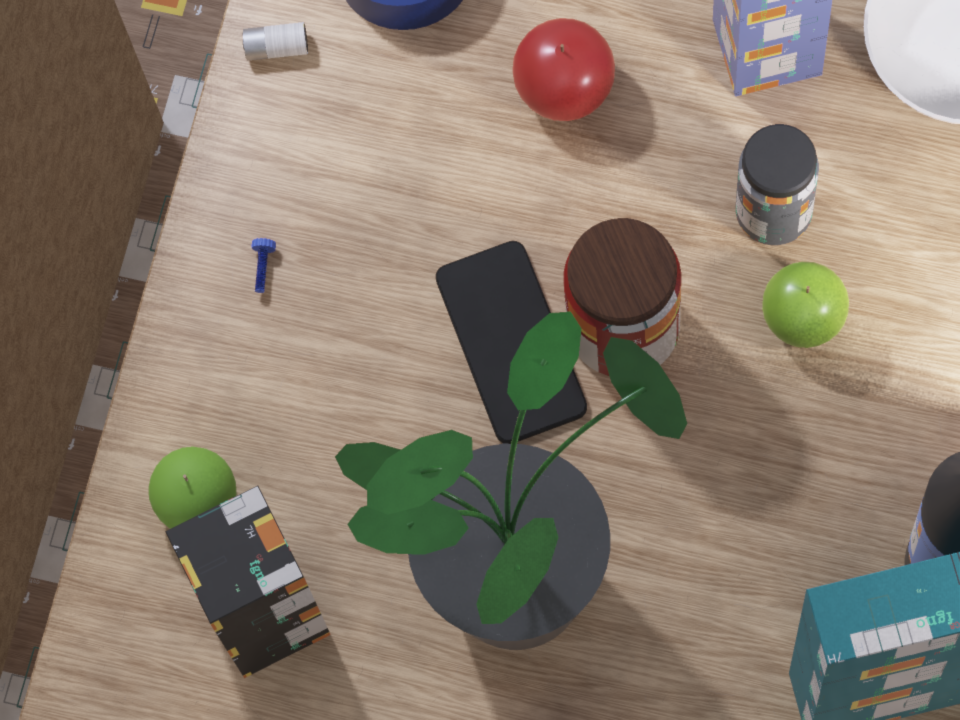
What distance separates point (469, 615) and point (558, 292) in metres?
0.324

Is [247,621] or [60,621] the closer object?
[247,621]

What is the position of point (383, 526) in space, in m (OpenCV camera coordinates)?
(-0.065, 0.113, 2.066)

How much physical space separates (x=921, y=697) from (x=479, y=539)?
1.123 ft

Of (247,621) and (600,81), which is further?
(600,81)

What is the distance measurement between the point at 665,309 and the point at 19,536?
1.051m

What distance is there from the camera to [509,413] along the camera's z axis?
2369 millimetres

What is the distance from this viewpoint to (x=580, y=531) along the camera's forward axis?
221.0 cm

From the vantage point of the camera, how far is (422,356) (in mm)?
2396

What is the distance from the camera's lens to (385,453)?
2128 mm

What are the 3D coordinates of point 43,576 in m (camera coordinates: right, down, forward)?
(-0.454, 0.225, 3.179)

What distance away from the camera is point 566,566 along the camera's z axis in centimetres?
220.2

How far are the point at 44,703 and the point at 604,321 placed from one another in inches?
20.41

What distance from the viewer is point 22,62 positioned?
275.8 cm

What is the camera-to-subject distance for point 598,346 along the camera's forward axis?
7.591ft

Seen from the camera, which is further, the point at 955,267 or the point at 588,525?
the point at 955,267

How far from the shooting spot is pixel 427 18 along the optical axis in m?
2.467
